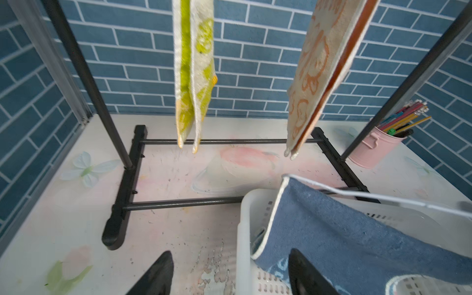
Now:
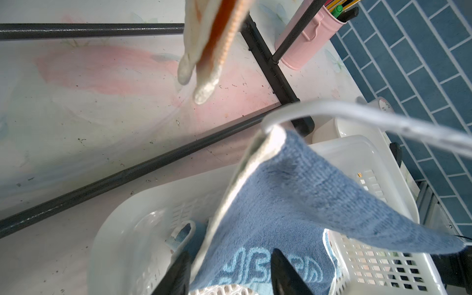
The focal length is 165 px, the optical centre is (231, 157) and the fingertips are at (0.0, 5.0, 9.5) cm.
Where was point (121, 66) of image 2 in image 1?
[248, 155]
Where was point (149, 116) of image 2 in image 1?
[257, 177]
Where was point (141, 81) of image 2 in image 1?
[256, 162]
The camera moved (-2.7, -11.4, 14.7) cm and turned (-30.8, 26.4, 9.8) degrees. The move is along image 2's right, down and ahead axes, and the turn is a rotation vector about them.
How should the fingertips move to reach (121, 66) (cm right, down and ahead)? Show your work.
Same point in image 1: (248, 155)
Lens distortion: small
Corrected for the turn = (248, 155) rotated by (30.8, -26.4, -9.8) degrees = (153, 55)
Disparity in x = 153 − 121 = 32 px
Pixels from centre = 153 − 231 = -78 px
Depth = (focal length × move right − pixels from centre × move ahead) / disparity = (165 × (-2.7) − (-78) × 14.7) / 32 = (-445.5 − (-1146.6)) / 32 = 701.1 / 32 = 21.9 cm
Right of the camera ≈ -14.5 cm
Down from the camera ≈ -11.3 cm
From the fingertips = (right, down, depth) − fingertips = (-14.5, -11.3, 21.9) − (0.0, 5.0, 9.5) = (-14.5, -16.3, 12.4) cm
Between the fingers? no
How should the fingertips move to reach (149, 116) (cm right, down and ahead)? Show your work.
Same point in image 1: (257, 177)
Lens distortion: small, but non-square pixels can throw off triangulation
Estimated depth ≈ 21.6 cm
Right of the camera ≈ -10.6 cm
Down from the camera ≈ -5.0 cm
From the fingertips = (right, down, depth) − fingertips = (-10.6, -5.0, 21.6) − (0.0, 5.0, 9.5) = (-10.6, -10.0, 12.1) cm
Between the fingers? no
